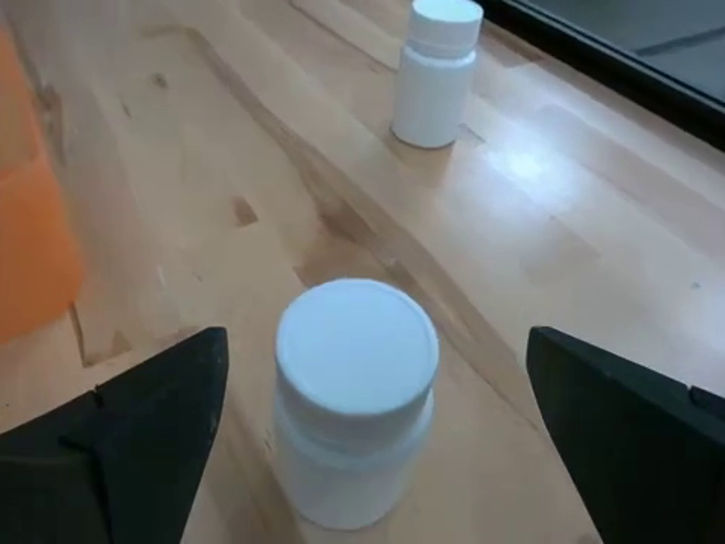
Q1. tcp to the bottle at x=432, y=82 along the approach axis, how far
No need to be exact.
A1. approximately 18 cm

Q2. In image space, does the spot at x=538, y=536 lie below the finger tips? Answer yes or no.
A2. yes

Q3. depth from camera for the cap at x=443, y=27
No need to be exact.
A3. approximately 23 cm

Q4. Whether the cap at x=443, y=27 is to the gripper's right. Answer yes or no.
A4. yes

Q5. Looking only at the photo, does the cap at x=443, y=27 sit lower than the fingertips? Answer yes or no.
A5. no

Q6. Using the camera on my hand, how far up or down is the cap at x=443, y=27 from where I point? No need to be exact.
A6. up 8 cm

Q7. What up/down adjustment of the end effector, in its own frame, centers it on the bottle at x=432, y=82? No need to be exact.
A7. up 6 cm

